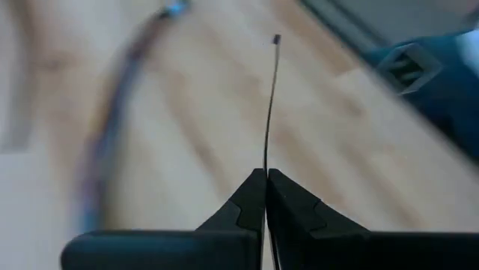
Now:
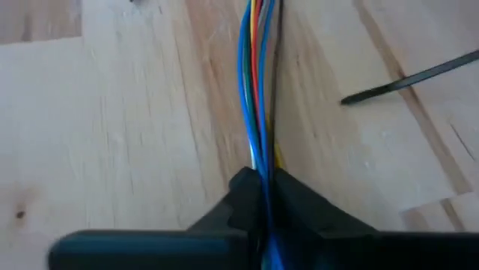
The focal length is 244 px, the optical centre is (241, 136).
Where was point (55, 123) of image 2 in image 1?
out of view
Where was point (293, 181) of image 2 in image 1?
on the gripper
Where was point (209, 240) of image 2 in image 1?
on the gripper
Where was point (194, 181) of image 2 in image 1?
out of view
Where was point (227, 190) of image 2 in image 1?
on the gripper
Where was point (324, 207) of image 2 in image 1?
on the gripper
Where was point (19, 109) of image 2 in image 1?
out of view
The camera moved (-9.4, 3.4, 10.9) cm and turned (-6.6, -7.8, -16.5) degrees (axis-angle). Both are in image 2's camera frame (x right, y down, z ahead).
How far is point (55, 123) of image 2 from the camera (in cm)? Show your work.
Match in image 1: out of view, so can't triangulate
Depth by eye: about 8.4 cm
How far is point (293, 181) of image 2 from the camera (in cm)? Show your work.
Match in image 1: it moves with the camera, so can't triangulate
Depth by eye: about 8.9 cm
